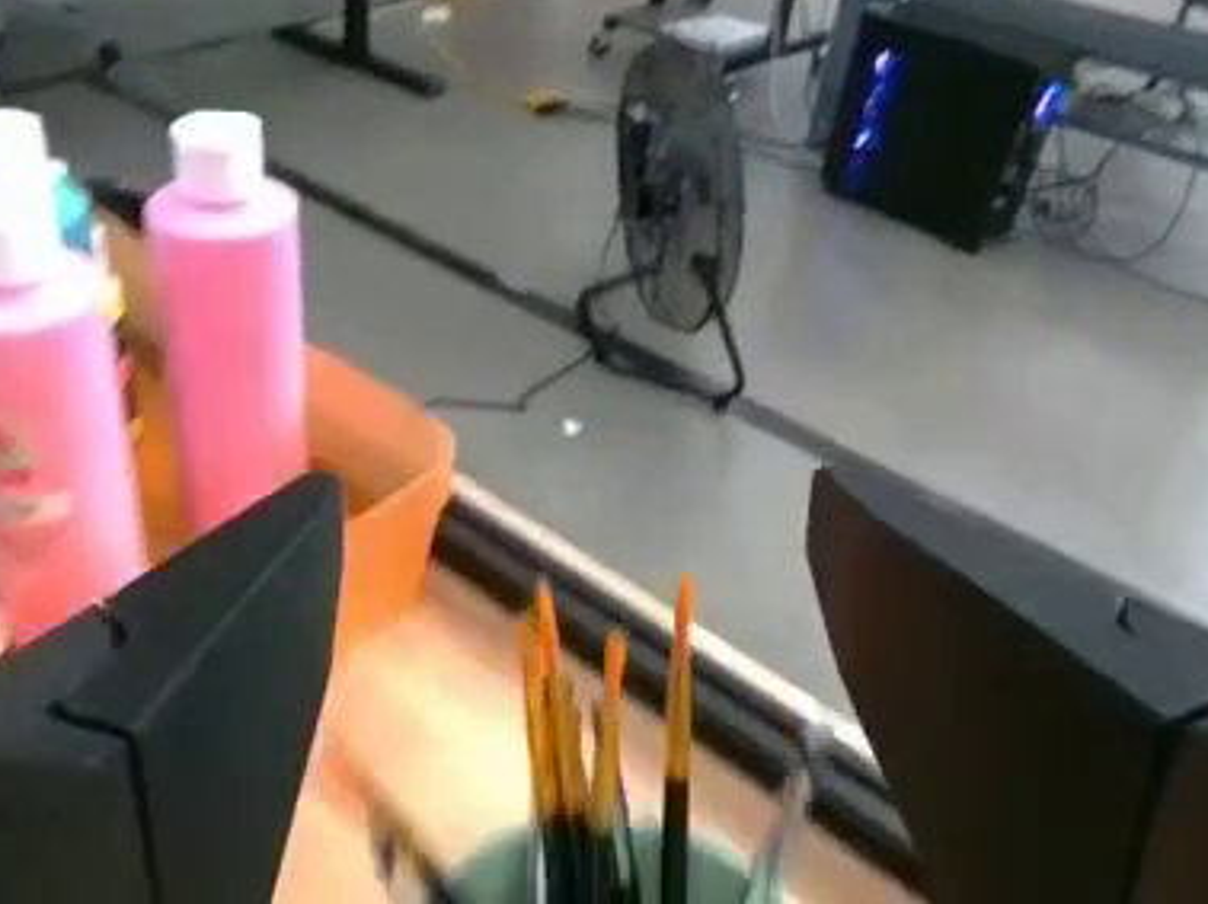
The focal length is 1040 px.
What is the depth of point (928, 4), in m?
2.488
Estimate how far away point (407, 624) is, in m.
0.374
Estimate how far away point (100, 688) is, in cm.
6.1
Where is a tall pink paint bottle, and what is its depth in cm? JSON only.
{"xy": [225, 212], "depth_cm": 33.1}
